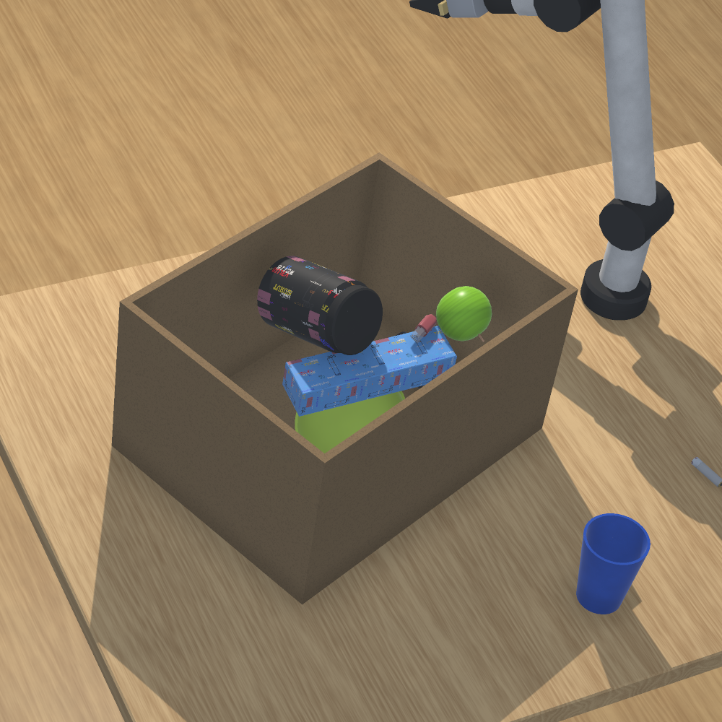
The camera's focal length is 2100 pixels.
Q1. Tell me the distance from the viewpoint to the plug near <424, 328>. In m, please. A rough figure will do. Leave out the unit.
A1. 2.3

Q2. Estimate how far the jar near <319, 305> lies from the spot at <667, 239> in the physical scene. In m, please. A rough figure will do. Leave out the unit.
A2. 0.7

Q3. Where along the depth axis is the cup near <609, 561>, counting from the camera, in m? A rough figure will do. Leave out the unit.
A3. 2.2

Q4. Distance of the battery near <707, 471> from camera < 3 metres? True or false?
A4. true

